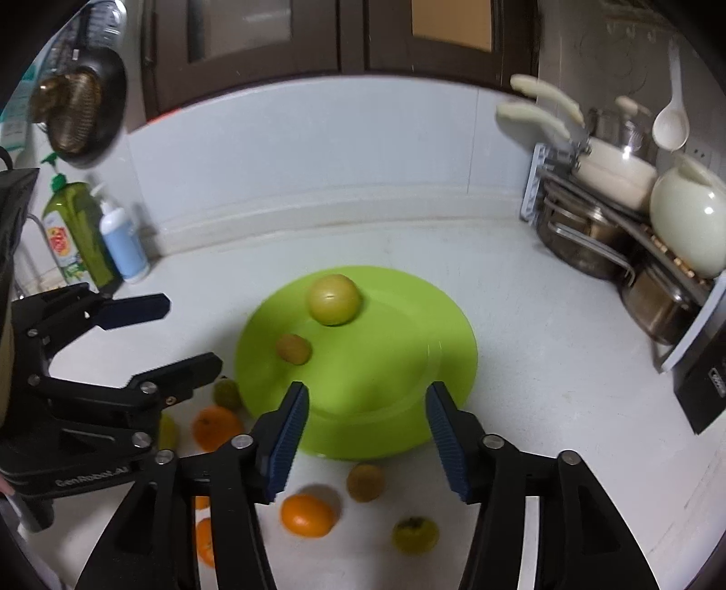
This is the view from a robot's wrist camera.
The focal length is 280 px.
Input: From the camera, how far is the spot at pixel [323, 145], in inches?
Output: The spot at pixel [323, 145] appears at a camera distance of 14.4 in.
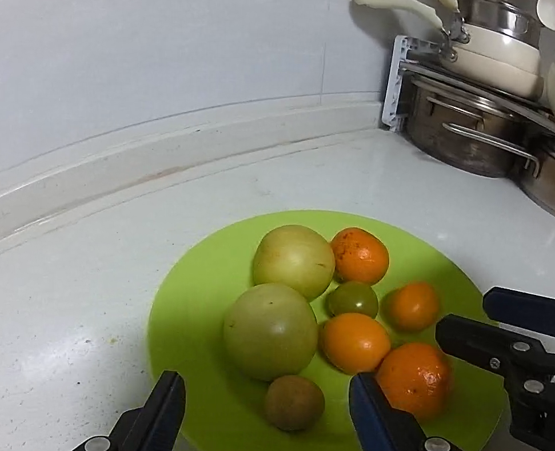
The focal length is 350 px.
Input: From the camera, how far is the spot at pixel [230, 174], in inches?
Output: The spot at pixel [230, 174] appears at a camera distance of 15.0 in.
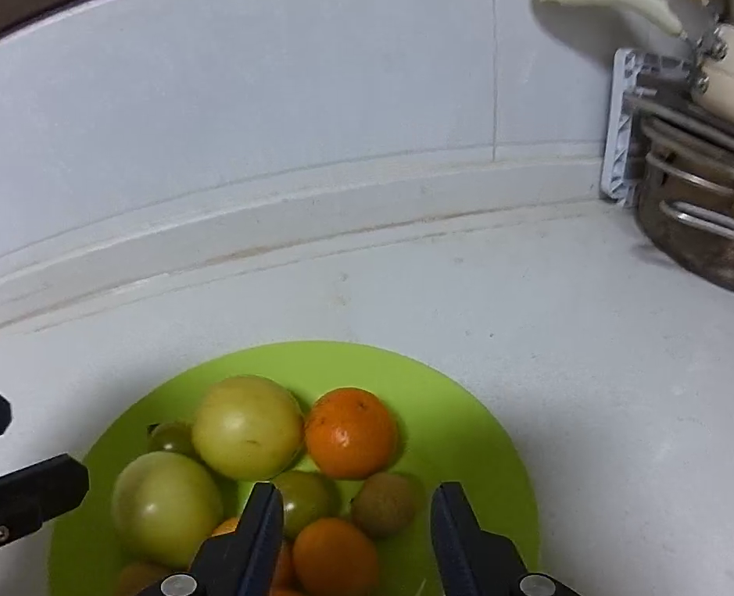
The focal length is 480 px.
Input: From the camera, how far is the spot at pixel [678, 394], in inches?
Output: The spot at pixel [678, 394] appears at a camera distance of 9.4 in.
